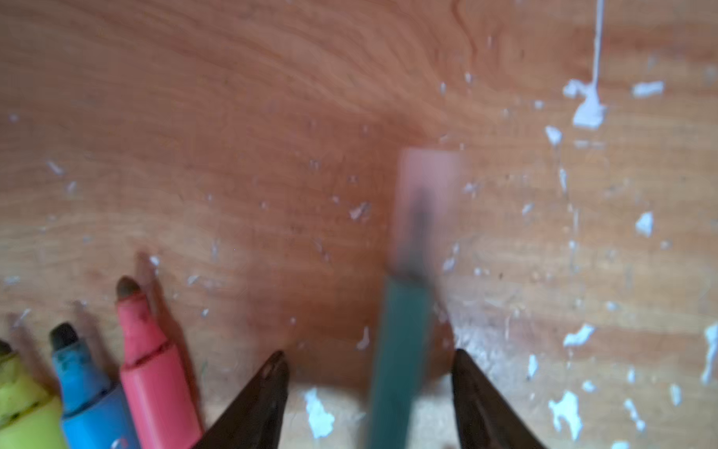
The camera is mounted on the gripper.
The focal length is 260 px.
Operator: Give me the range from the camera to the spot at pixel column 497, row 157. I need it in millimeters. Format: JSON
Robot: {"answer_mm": 88}
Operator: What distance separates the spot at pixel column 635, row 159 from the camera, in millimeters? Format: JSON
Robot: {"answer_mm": 89}
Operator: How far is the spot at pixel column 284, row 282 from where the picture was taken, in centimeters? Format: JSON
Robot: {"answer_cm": 9.5}
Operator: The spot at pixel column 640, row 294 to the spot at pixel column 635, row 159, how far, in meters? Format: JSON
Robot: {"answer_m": 0.047}
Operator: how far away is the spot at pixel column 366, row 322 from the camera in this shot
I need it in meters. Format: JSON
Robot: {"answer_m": 0.097}
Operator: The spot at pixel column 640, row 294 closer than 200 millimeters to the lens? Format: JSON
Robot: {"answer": true}
